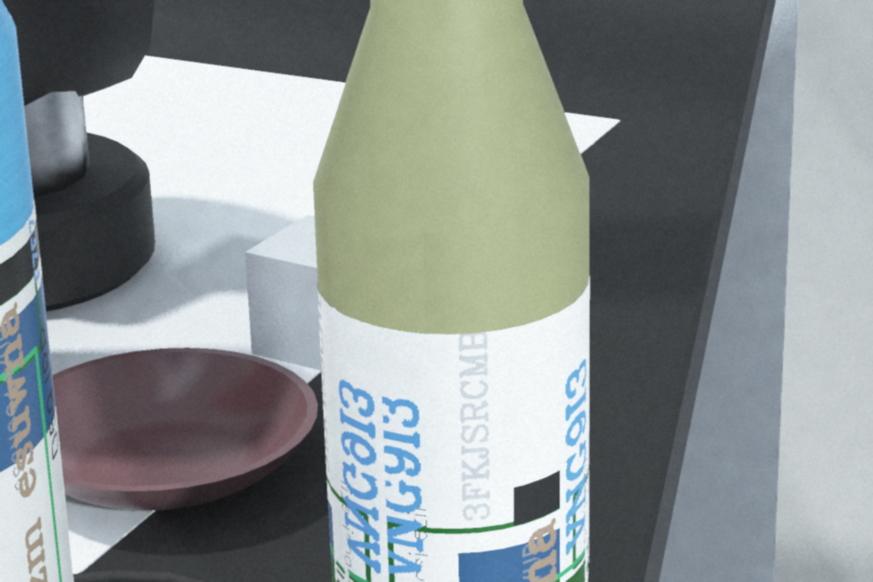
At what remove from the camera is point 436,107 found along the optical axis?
458 mm

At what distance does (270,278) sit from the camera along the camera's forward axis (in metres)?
0.714

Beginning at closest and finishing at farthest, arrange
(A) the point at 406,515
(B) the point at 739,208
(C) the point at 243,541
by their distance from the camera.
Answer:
(A) the point at 406,515
(C) the point at 243,541
(B) the point at 739,208

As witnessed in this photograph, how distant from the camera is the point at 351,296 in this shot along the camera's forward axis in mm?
475

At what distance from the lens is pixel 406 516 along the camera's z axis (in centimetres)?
48.9

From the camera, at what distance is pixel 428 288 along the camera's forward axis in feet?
1.525

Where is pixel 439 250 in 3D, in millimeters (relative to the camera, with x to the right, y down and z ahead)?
(1, -8, 461)

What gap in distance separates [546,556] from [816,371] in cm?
189.9

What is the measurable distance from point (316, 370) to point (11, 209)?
0.295 metres

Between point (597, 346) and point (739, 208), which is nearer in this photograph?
point (597, 346)

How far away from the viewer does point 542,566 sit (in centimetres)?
49.8

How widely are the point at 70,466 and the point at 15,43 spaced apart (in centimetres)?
24.4

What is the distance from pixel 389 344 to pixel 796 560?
1.589 metres

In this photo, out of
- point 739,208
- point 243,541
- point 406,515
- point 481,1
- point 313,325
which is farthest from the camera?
point 739,208

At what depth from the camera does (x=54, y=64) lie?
2.451ft

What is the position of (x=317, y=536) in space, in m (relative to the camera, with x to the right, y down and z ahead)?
(-0.033, 0.068, 0.622)

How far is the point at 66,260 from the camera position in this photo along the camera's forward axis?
757 mm

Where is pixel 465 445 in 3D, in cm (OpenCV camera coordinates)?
(0.6, 3.3, 47.9)

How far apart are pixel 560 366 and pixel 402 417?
0.118ft

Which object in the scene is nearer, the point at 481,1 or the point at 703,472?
the point at 481,1

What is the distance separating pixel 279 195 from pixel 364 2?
260 millimetres

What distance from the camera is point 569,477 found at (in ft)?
1.632

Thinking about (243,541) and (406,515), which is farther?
(243,541)
